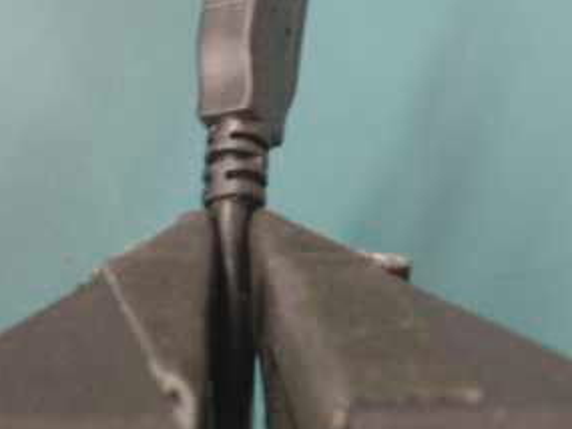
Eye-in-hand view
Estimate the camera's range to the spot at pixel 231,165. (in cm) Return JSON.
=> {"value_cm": 15.5}
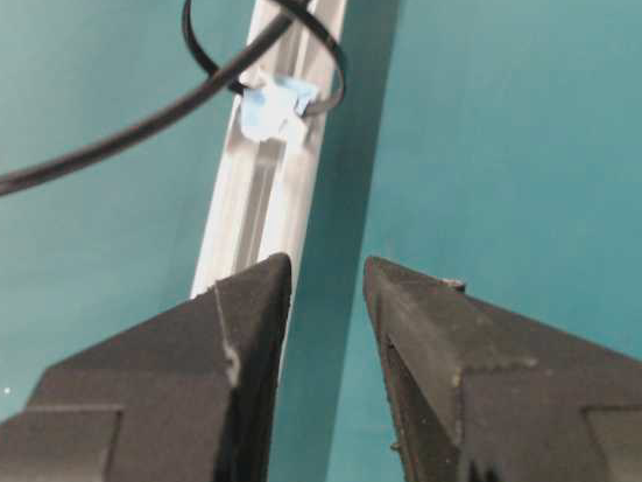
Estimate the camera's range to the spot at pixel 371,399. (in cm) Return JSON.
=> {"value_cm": 23.6}
